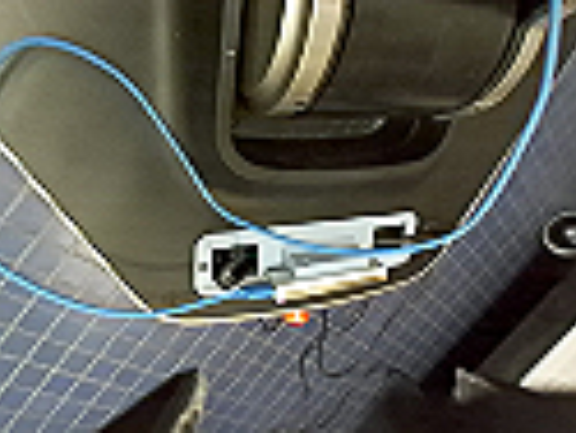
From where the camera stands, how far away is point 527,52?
262 mm

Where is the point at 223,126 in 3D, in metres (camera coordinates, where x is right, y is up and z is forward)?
(-0.040, 0.055, 0.252)

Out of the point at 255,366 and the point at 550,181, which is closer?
the point at 255,366

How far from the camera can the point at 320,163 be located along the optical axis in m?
0.314

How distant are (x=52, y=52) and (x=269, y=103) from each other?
122 mm

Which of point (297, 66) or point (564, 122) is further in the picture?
point (564, 122)

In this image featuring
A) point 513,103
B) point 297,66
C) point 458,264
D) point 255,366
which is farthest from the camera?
point 458,264

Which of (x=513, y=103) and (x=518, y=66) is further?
(x=513, y=103)

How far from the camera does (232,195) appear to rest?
29.2cm

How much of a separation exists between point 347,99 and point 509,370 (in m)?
0.969

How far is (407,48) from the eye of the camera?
22.5 centimetres

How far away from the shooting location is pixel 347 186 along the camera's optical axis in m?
0.344

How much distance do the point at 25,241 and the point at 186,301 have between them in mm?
368

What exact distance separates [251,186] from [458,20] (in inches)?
6.25

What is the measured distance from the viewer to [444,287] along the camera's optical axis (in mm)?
1074

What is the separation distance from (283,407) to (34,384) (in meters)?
0.556

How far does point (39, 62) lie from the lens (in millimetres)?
216

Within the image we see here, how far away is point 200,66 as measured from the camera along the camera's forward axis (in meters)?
0.248

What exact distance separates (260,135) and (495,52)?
168mm

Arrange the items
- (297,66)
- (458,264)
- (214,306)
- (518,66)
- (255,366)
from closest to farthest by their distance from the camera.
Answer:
(297,66), (518,66), (214,306), (255,366), (458,264)

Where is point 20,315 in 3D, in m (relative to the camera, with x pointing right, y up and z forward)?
(-0.396, -0.147, 0.577)

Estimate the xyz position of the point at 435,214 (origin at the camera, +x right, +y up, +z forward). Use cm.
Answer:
(14.1, 0.2, 40.8)

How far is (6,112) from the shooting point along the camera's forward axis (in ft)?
0.713
